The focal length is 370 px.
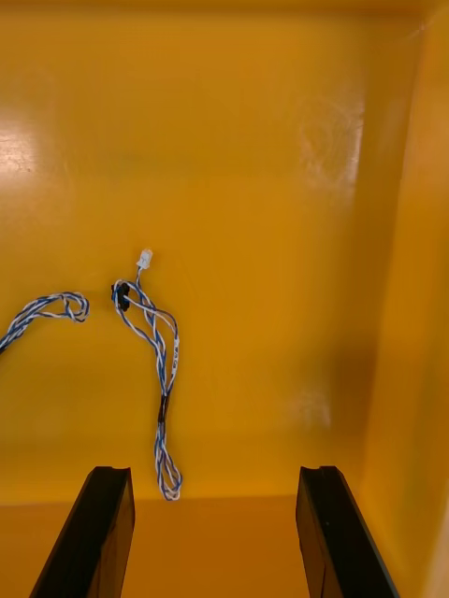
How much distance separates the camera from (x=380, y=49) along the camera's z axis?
17.0cm

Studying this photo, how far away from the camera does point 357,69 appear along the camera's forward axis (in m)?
0.172

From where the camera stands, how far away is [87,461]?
22.3cm

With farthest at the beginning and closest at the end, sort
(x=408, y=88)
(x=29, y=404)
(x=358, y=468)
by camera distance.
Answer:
(x=358, y=468) → (x=29, y=404) → (x=408, y=88)

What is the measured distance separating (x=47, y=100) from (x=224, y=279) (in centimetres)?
11.9

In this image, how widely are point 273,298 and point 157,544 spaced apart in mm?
155

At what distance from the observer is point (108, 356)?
0.670 ft

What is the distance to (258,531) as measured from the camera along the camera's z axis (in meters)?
0.216

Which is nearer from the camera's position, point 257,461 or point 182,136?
point 182,136

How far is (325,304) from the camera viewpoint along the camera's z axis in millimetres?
203

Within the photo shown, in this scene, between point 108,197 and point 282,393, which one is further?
point 282,393

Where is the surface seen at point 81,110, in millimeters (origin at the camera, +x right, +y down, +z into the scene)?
(-63, -88, 171)

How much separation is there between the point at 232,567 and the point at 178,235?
0.179 m

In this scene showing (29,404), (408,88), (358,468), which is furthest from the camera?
(358,468)

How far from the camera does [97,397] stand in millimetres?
211

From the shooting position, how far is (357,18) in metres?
0.166

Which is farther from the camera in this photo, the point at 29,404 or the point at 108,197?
the point at 29,404

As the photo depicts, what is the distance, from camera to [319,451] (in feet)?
0.753

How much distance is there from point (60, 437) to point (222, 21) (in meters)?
0.234

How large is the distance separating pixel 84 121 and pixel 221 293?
0.349 feet

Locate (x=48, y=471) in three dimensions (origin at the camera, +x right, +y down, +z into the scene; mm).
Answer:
(-103, 106, 224)

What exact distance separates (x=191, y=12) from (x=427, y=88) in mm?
113

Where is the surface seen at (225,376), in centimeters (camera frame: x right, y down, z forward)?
(0.5, 4.4, 21.1)
